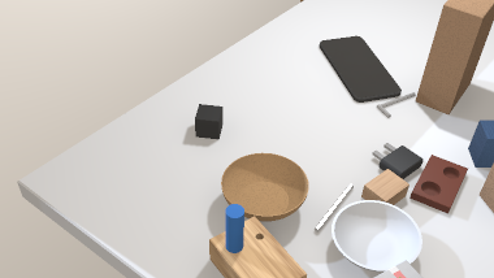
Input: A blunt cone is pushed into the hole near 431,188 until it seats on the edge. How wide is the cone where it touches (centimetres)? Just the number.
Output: 2.3
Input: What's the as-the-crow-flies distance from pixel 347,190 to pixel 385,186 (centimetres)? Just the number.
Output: 4.3
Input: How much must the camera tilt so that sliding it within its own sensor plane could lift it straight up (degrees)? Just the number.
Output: 42
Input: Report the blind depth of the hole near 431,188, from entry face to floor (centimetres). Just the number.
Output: 0.8
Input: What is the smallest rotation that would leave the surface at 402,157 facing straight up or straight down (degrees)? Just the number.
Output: 1
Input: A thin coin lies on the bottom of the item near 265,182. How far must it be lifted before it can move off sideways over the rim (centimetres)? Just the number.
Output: 2.7
